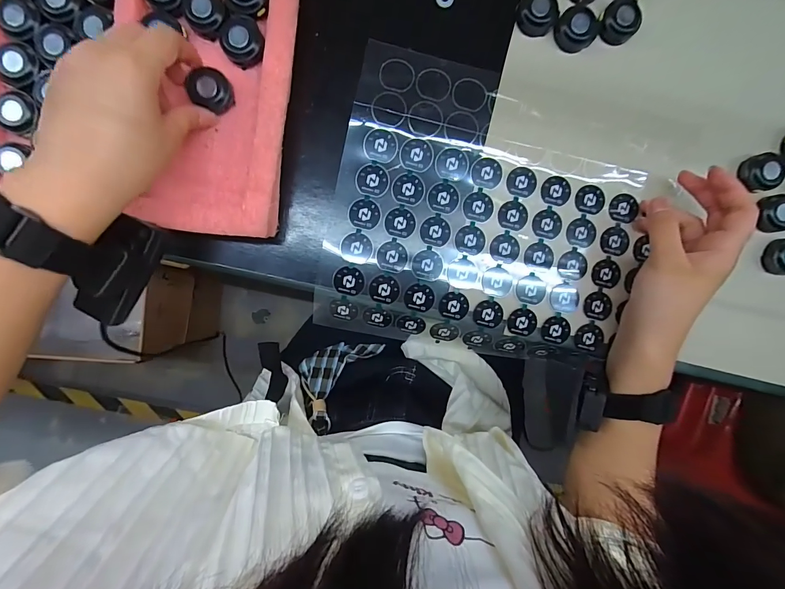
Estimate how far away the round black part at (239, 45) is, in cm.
25.5
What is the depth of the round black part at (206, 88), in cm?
25.6
